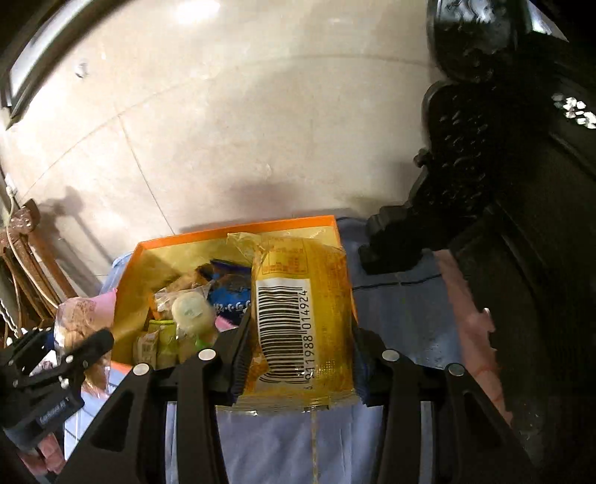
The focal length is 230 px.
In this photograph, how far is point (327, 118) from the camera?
0.264 meters

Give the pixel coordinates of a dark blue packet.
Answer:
(231, 290)

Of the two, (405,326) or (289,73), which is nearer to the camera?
(289,73)

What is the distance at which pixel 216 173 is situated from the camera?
0.324 metres

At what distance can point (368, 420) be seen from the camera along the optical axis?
23.4cm

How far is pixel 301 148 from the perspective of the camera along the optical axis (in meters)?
0.297

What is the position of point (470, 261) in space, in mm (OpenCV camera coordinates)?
(252, 12, 263)

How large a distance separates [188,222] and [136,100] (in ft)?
0.809

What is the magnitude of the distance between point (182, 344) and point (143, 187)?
0.931ft

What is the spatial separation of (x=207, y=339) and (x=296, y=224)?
0.615 feet

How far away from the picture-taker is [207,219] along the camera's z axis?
1.280ft

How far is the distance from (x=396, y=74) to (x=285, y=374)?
1.104 feet

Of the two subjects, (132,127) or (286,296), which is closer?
(286,296)

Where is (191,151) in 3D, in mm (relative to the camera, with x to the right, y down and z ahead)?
(-158, -153, 294)

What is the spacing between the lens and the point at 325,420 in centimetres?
24.3

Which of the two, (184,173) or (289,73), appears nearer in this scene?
(289,73)

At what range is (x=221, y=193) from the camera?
0.351 m

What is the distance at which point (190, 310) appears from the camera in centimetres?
24.3

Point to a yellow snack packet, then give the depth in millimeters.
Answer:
(302,317), 103 millimeters
